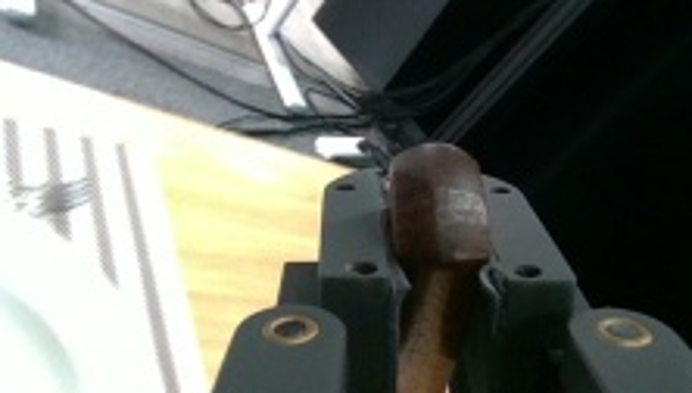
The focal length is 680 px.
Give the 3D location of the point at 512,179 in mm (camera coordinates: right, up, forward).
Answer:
(435, 43, 1746)

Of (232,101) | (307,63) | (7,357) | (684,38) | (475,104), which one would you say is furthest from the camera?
(307,63)

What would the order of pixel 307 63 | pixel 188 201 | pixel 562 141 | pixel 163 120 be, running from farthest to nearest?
pixel 307 63 > pixel 562 141 > pixel 163 120 > pixel 188 201

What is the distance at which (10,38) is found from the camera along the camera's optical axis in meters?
1.52

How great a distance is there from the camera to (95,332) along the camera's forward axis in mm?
308

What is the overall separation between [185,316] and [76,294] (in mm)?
85

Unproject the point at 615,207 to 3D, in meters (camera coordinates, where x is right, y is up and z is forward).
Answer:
(0.618, -0.026, 1.523)

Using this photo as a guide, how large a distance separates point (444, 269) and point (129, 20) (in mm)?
1932

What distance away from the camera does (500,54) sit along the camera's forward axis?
184.8 cm

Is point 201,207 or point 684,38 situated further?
point 684,38

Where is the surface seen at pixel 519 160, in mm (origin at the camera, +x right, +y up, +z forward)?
(446, 90, 1729)

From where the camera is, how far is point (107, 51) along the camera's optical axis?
170.9cm

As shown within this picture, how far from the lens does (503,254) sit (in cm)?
8.7

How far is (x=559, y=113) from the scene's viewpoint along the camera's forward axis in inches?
65.09

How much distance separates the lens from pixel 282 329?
7.7cm

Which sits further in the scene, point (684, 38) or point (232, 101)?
point (232, 101)

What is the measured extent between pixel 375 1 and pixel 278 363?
215.6 centimetres

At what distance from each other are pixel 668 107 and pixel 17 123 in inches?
54.25

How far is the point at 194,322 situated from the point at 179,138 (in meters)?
0.17

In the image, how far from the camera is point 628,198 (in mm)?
1500

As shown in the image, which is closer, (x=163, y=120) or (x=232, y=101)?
(x=163, y=120)

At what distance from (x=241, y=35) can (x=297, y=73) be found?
211mm

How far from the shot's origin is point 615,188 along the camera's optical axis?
60.16 inches
